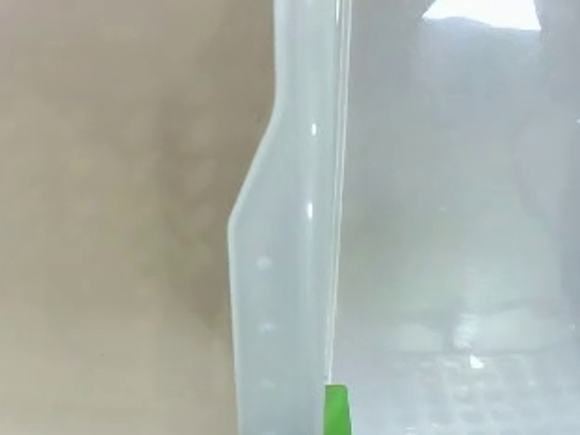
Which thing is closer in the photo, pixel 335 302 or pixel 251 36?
pixel 251 36

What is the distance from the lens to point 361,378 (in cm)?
19.6

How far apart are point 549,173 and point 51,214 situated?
0.421 feet

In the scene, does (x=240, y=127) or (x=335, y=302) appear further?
(x=335, y=302)

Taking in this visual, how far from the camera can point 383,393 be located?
7.84 inches

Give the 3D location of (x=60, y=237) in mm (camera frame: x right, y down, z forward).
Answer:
(-61, 5, 171)

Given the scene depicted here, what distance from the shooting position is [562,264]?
177 millimetres

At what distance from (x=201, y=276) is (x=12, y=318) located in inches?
2.38

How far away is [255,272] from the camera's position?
8.8 centimetres

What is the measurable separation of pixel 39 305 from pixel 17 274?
1.2 cm

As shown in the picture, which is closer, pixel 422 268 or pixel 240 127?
pixel 240 127

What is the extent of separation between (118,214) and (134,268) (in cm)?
1.7

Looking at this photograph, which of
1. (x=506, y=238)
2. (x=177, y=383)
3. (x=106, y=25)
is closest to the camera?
(x=106, y=25)

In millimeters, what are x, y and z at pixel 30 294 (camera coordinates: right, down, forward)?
(-73, 22, 181)

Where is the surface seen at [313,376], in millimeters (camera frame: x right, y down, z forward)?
(3, 23, 95)

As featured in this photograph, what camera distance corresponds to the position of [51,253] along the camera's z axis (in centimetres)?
17.4

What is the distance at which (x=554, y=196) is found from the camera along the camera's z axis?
167 mm

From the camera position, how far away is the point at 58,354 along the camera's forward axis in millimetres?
191

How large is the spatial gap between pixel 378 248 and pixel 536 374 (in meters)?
0.07

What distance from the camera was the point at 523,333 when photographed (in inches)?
7.43

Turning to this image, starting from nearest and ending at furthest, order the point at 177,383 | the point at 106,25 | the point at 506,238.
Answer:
the point at 106,25 < the point at 506,238 < the point at 177,383

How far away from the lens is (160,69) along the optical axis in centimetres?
14.9

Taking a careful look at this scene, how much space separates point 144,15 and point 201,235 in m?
0.06
